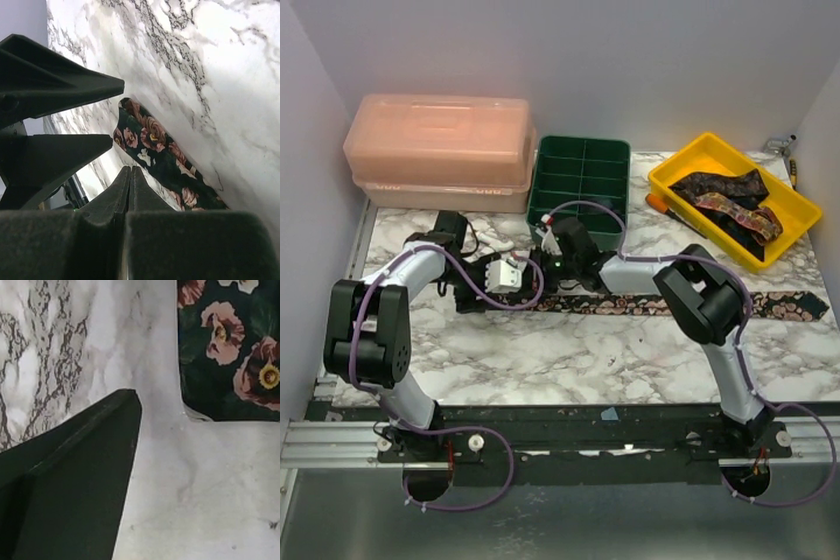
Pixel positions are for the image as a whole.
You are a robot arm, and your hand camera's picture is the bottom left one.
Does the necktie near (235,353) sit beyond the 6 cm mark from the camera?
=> yes
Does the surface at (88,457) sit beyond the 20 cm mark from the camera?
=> no
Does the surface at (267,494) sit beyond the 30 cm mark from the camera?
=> no
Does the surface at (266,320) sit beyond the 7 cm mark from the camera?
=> yes
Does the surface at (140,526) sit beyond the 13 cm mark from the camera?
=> yes
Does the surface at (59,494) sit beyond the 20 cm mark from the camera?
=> no
